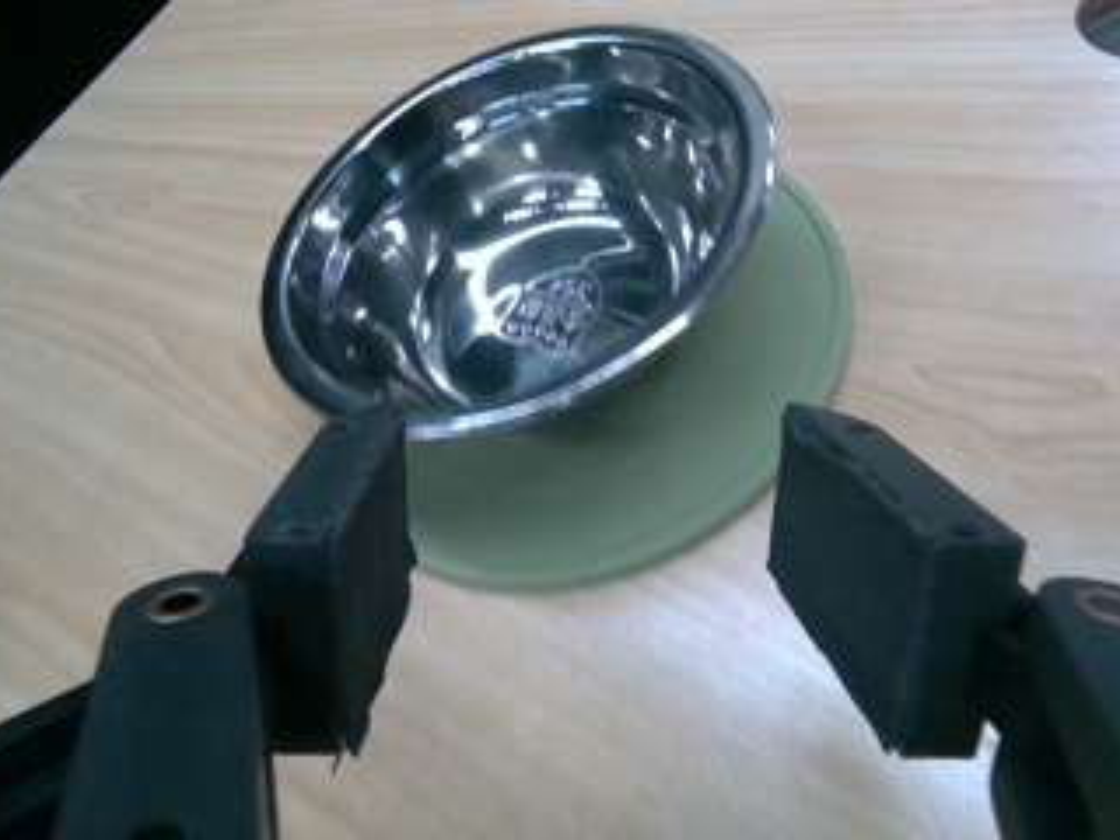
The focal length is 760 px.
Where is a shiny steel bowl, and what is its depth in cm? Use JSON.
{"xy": [519, 229], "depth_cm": 24.2}
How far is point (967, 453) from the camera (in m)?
0.167
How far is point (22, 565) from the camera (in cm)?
26.5
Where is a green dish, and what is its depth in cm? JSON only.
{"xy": [558, 502], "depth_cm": 19.5}
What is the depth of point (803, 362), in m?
0.190
